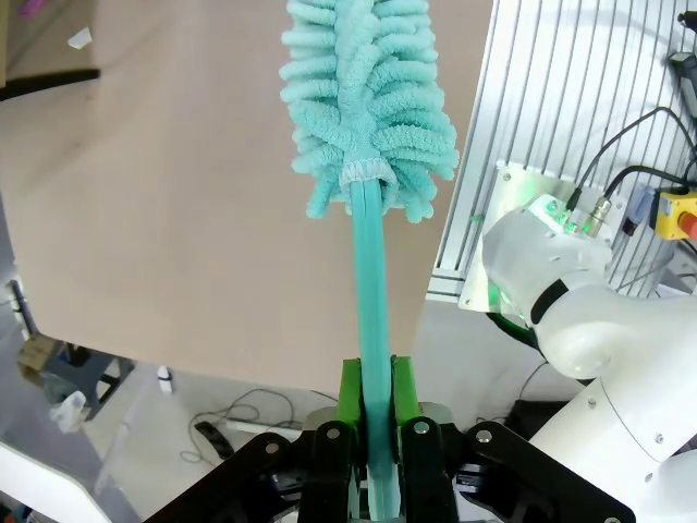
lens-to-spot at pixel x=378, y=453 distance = 12.1 centimeters
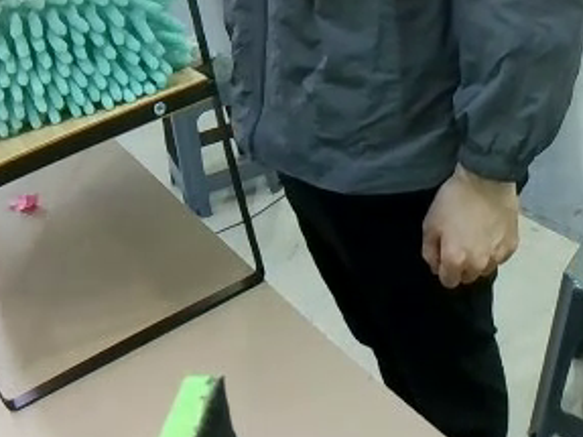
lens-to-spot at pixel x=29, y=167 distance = 41.1 centimeters
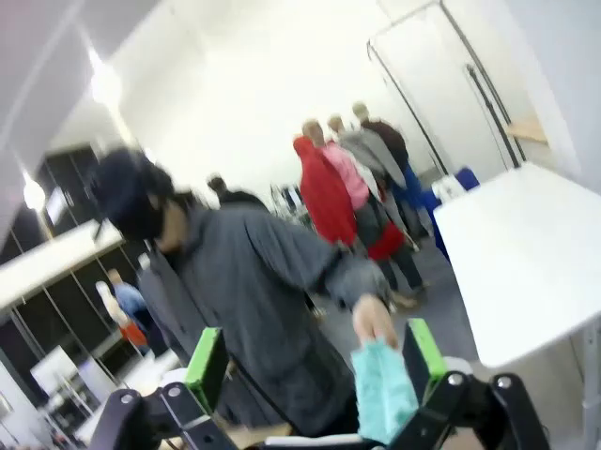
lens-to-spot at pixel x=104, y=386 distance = 409.1 centimeters
